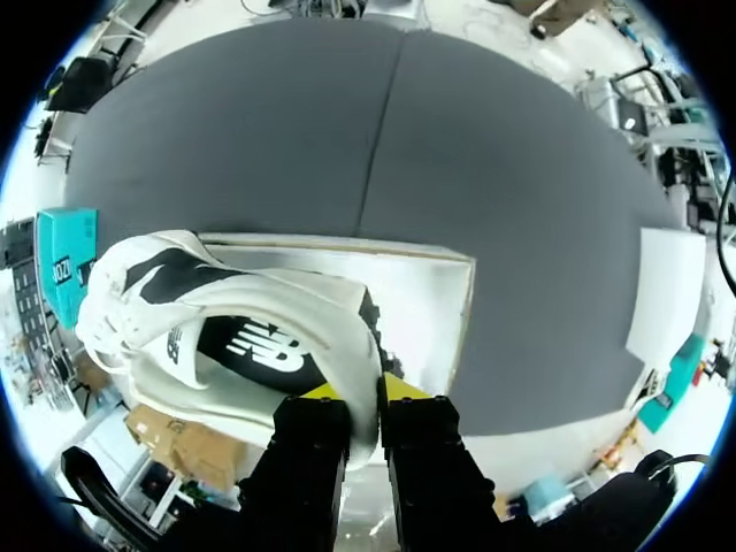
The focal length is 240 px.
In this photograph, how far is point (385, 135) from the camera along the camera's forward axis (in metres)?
0.27

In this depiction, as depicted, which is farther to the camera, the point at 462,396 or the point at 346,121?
the point at 462,396

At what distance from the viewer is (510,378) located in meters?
0.35

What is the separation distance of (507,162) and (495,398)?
15.20 inches

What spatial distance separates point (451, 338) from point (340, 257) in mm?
126

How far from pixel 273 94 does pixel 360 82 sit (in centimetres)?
12.6

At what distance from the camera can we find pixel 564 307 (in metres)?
0.32

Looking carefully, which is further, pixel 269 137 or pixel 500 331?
pixel 500 331

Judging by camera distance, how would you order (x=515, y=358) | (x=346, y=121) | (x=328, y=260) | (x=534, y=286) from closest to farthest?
(x=328, y=260) → (x=346, y=121) → (x=534, y=286) → (x=515, y=358)

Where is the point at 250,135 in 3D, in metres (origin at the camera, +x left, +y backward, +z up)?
(0.167, -0.267, 0.208)

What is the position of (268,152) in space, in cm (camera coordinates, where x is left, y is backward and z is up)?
(13.5, -27.4, 17.5)

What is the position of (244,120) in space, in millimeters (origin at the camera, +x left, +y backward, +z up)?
(180, -260, 235)

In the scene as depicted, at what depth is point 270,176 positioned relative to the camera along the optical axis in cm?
28.3

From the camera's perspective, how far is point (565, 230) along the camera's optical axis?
0.28 m

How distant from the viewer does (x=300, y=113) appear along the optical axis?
0.26m

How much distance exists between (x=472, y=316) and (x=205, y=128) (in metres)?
0.50

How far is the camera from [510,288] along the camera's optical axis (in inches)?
12.20

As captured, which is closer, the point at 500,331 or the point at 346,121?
the point at 346,121

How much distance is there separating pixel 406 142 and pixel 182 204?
13.88 inches

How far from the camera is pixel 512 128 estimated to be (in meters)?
0.25

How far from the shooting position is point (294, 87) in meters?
0.25

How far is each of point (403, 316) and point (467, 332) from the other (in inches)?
6.84

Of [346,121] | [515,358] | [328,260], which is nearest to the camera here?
[328,260]
